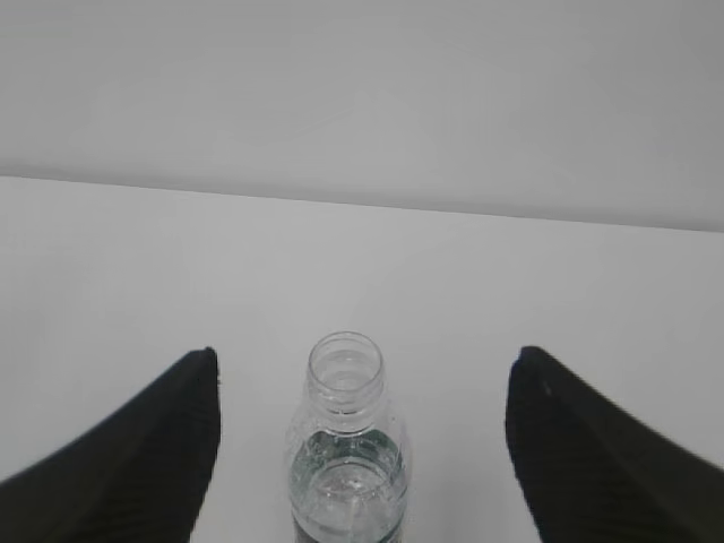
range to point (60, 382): 0.405m
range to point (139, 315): 0.452m
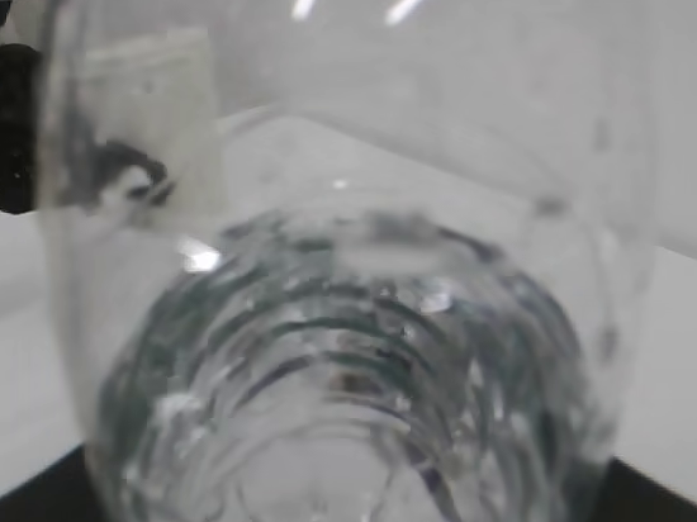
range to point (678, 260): 0.531m
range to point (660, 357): 0.435m
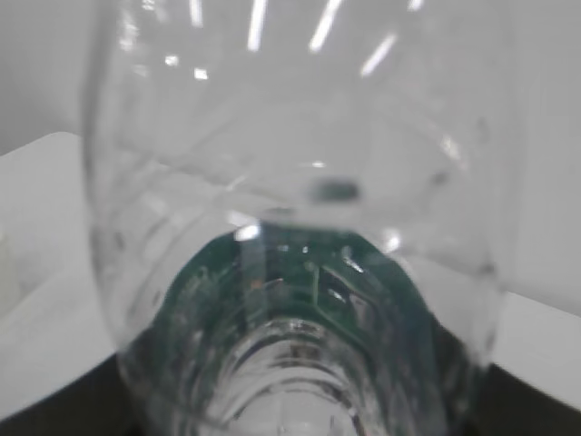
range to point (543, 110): 0.395m
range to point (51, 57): 0.683m
